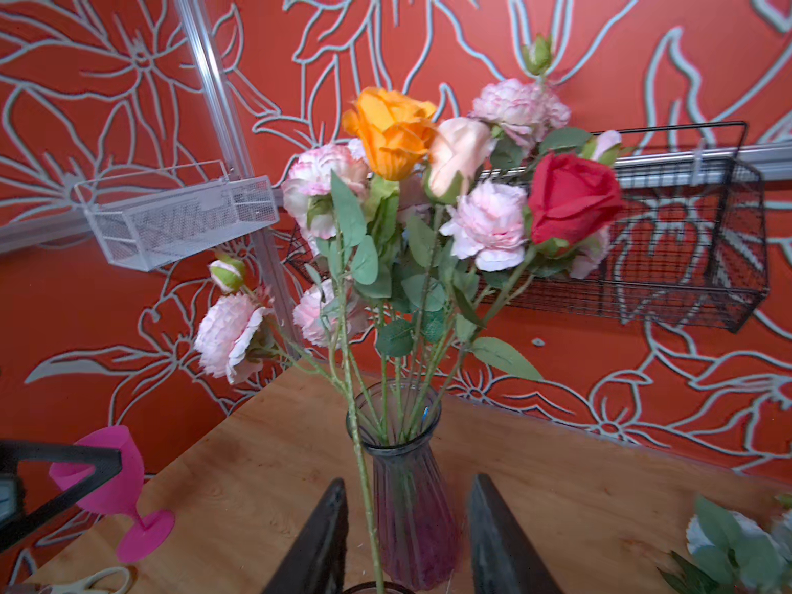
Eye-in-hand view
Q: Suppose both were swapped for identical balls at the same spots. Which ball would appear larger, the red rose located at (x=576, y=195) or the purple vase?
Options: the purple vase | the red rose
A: the red rose
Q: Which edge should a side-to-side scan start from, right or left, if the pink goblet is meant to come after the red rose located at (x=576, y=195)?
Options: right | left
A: right
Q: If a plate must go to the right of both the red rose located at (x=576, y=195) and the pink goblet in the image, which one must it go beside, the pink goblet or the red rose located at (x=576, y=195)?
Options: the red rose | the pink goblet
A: the red rose
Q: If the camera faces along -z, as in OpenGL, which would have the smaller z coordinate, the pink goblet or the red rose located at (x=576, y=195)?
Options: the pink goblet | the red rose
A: the pink goblet
